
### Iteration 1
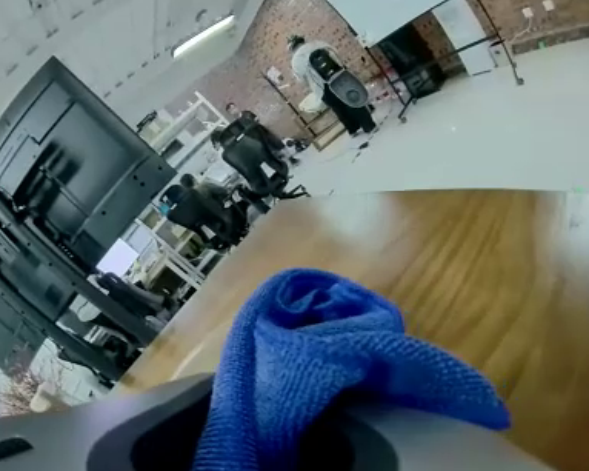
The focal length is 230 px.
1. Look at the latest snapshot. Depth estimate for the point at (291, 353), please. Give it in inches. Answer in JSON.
{"result_in": 2.9}

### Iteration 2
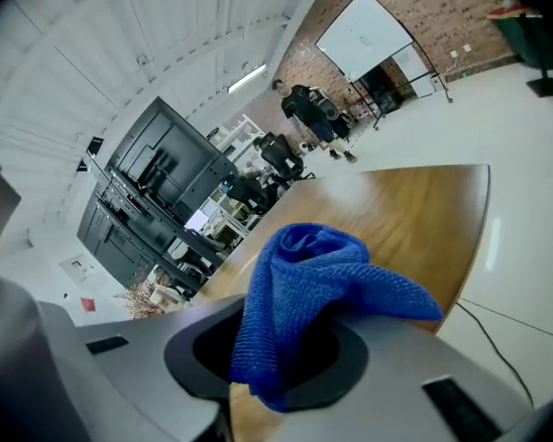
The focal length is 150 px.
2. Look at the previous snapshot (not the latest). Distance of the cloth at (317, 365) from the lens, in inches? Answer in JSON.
{"result_in": 2.8}
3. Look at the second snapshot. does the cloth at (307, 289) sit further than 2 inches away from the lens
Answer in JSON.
{"result": true}
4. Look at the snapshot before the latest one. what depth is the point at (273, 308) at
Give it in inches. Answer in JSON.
{"result_in": 3.9}
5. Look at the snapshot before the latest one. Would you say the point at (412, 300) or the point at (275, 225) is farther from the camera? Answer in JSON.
{"result": "point at (275, 225)"}
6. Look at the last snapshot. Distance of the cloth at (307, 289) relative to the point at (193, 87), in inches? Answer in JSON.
{"result_in": 140.9}
